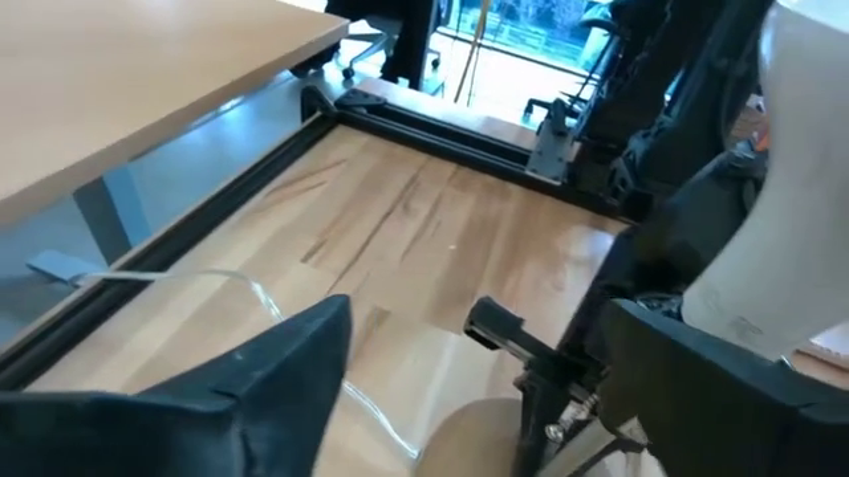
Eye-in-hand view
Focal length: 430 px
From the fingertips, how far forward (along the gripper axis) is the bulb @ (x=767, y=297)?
Roughly 0.007m.

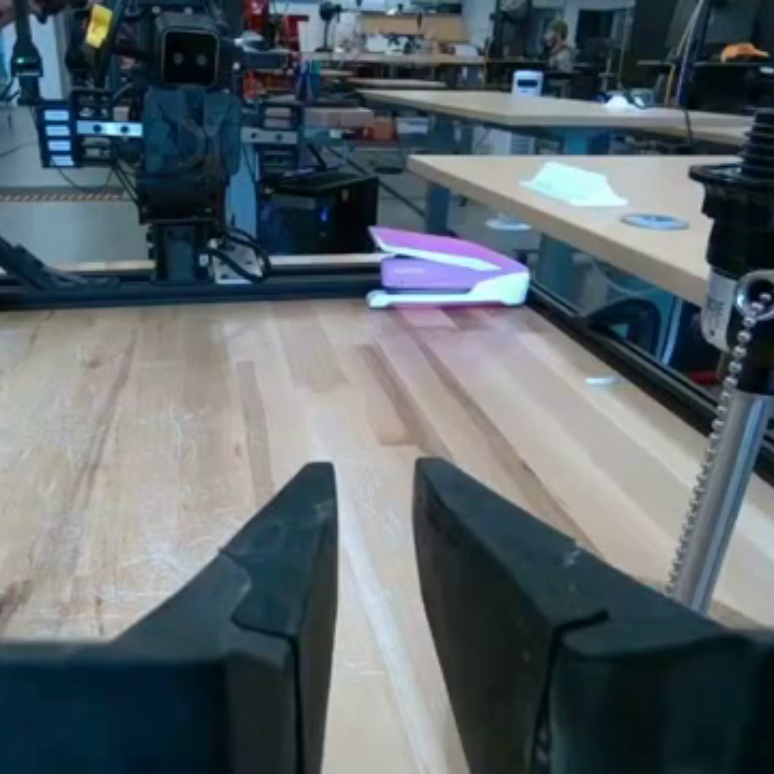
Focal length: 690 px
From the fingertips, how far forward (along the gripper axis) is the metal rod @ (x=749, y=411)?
Roughly 0.078m.

